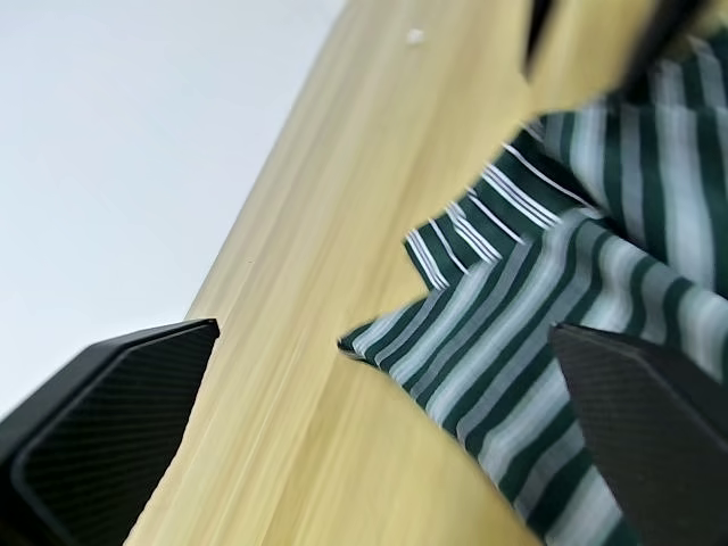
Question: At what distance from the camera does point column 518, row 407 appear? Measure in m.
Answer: 0.169 meters

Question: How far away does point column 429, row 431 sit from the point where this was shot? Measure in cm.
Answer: 19.8 centimeters

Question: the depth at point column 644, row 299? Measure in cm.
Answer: 14.7 centimeters

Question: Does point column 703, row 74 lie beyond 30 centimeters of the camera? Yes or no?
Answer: no

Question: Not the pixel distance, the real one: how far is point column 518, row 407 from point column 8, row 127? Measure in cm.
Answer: 64.7 centimeters

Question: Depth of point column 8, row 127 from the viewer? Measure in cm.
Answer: 42.5 centimeters

